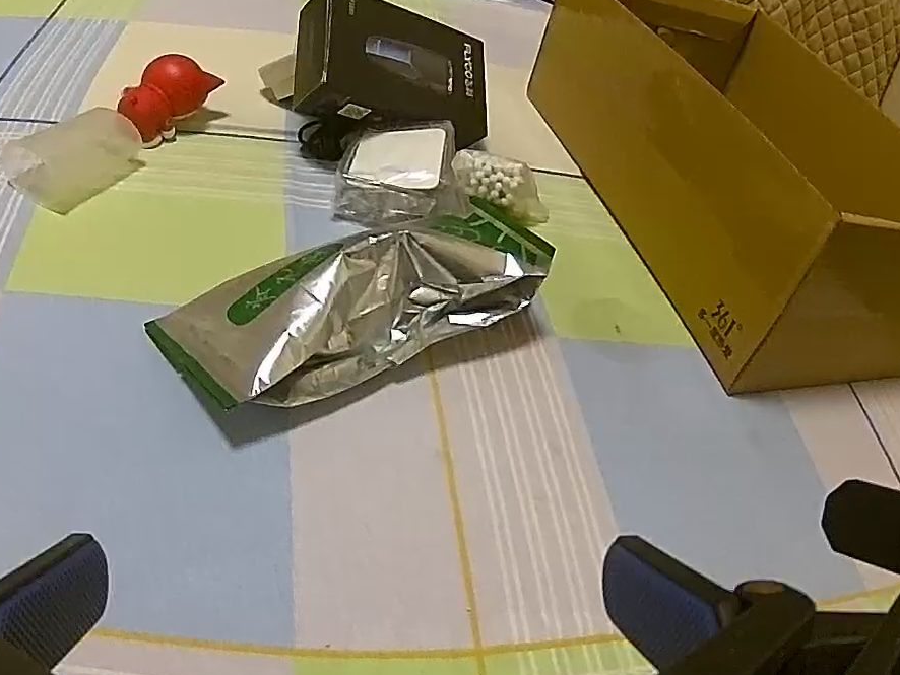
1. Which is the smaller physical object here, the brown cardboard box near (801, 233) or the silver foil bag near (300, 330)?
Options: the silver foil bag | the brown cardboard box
the silver foil bag
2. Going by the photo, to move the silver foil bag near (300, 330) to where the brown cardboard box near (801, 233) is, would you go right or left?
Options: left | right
right
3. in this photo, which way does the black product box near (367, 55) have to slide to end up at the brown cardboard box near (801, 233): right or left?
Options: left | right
right
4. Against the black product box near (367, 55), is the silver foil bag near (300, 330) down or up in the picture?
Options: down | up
down
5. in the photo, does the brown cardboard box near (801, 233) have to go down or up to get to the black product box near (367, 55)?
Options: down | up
up
